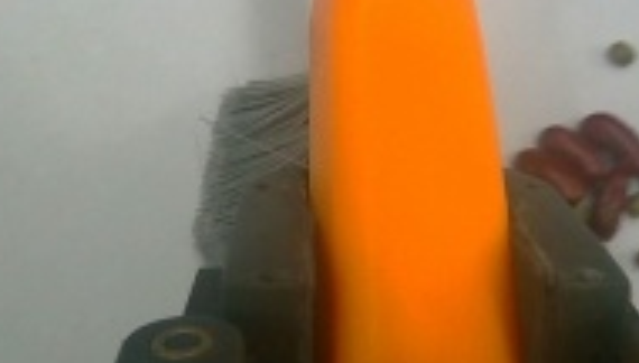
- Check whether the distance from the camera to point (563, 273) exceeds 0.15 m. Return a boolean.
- False
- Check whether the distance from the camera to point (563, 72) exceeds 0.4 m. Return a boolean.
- False
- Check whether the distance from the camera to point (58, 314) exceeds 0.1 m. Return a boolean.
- True
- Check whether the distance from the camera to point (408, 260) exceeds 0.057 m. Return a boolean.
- True
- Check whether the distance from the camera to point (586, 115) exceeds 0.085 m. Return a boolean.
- True
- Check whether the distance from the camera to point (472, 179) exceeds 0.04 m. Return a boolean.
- True
